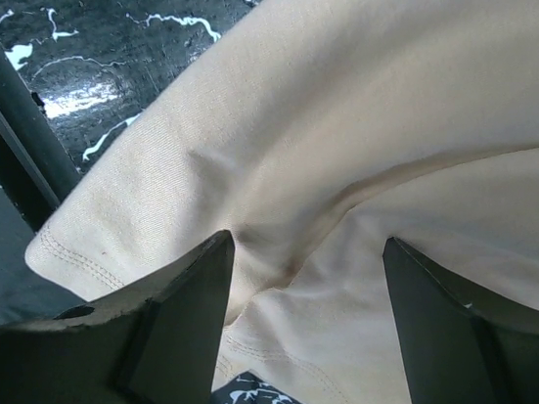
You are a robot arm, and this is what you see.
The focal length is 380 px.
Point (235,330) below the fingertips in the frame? yes
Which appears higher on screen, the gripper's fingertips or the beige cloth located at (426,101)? the beige cloth located at (426,101)
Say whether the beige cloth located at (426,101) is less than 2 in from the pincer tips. no
